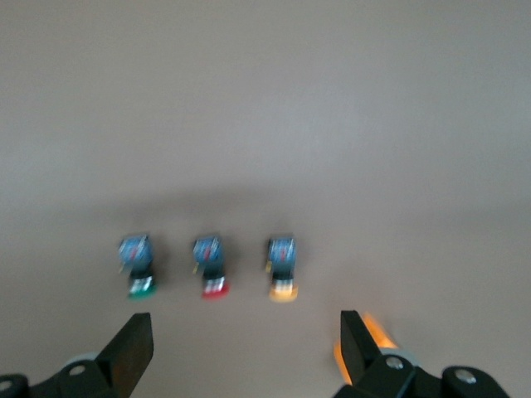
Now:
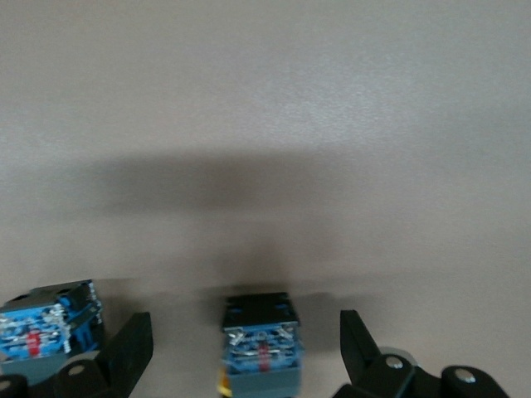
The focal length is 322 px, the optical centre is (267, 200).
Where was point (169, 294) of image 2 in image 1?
[250, 238]
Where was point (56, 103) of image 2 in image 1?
[211, 167]
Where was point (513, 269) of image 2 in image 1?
[377, 225]
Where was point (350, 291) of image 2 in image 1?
[318, 235]
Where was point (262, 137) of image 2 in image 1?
[285, 179]
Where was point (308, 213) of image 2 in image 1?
[302, 206]
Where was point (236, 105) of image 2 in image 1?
[276, 168]
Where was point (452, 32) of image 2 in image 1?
[349, 143]
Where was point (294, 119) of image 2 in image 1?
[296, 173]
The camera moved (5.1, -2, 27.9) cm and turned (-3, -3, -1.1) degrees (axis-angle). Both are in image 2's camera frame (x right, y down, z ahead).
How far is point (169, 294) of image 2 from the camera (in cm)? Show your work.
Match in image 1: (250, 238)
Lens distortion: small
Without the rotation = (250, 238) rotated by (3, 3, 1.1) degrees = (266, 221)
Shift in x = 266 − 169 = 97 px
Pixels from centre = 266 − 267 = -1 px
Depth = (focal length × move right − pixels from centre × move ahead) ÷ shift = (322 × 5.1 − (-1) × 27.9) ÷ 97 = (1642.2 − (-27.9)) ÷ 97 = 1670.1 ÷ 97 = 17.2 cm
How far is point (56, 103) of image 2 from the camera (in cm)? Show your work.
Match in image 1: (211, 167)
Lens distortion: small
Without the rotation = (211, 167) rotated by (3, 3, 1.1) degrees = (229, 149)
Shift in x = 229 − 56 = 173 px
Pixels from centre = 229 − 267 = -38 px
Depth = (focal length × move right − pixels from centre × move ahead) ÷ shift = (322 × 5.1 − (-38) × 27.9) ÷ 173 = (1642.2 − (-1060.2)) ÷ 173 = 2702.4 ÷ 173 = 15.6 cm
